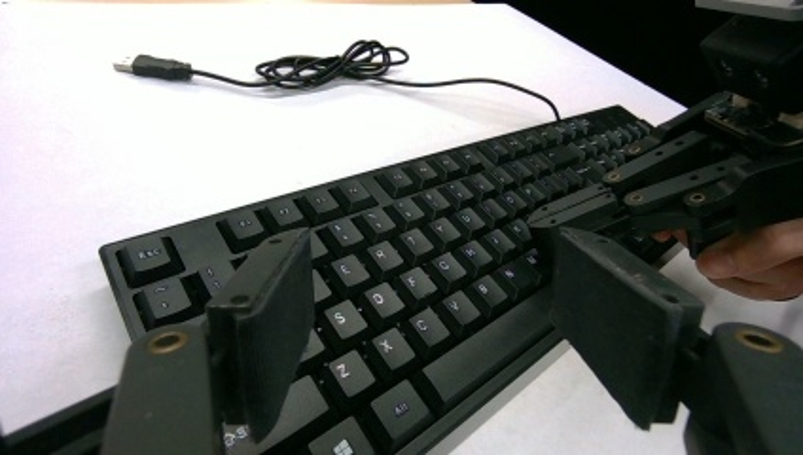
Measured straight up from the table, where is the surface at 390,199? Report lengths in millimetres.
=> Roughly 19 millimetres.
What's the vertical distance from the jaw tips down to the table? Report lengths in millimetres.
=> Roughly 79 millimetres.
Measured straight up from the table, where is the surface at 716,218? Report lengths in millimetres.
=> Roughly 77 millimetres.
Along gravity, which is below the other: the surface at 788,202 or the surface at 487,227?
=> The surface at 487,227.
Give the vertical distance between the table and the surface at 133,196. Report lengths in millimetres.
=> Roughly 0 millimetres.
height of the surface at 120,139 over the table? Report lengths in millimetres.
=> Roughly 0 millimetres.
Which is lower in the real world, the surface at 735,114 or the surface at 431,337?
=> The surface at 431,337.
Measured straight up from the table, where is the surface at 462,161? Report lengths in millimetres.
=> Roughly 22 millimetres.
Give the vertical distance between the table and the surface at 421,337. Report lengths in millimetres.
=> Roughly 20 millimetres.
